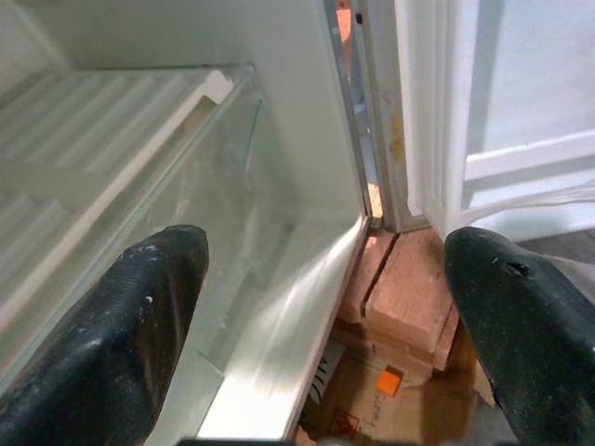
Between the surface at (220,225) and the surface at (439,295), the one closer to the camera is the surface at (220,225).
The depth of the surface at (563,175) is 33 cm.
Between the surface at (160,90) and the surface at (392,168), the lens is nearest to the surface at (160,90).
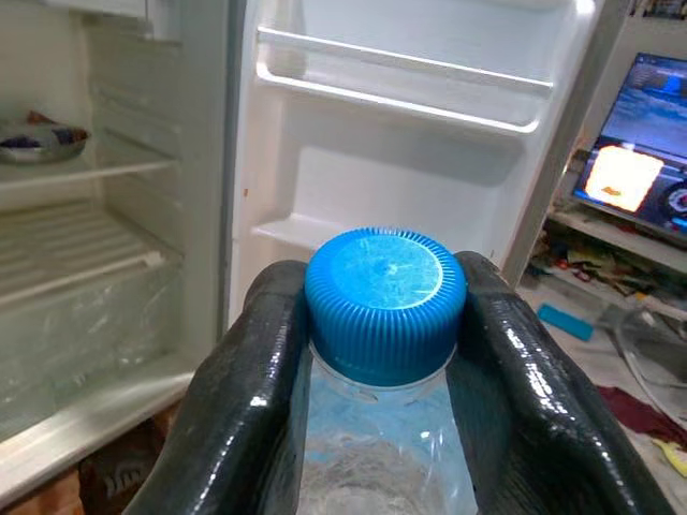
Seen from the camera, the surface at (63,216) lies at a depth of 78 cm.
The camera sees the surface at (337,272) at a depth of 8 cm.
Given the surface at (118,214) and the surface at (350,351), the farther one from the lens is the surface at (118,214).
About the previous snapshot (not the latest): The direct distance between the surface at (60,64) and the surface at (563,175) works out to 54 cm.
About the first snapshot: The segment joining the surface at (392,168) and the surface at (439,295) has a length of 19 cm.
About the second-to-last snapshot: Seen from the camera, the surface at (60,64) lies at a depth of 44 cm.
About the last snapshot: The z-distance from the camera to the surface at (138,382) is 79 cm.
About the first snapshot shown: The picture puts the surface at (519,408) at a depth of 7 cm.
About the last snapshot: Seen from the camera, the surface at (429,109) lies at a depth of 48 cm.
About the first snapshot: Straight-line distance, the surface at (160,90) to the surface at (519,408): 31 cm.
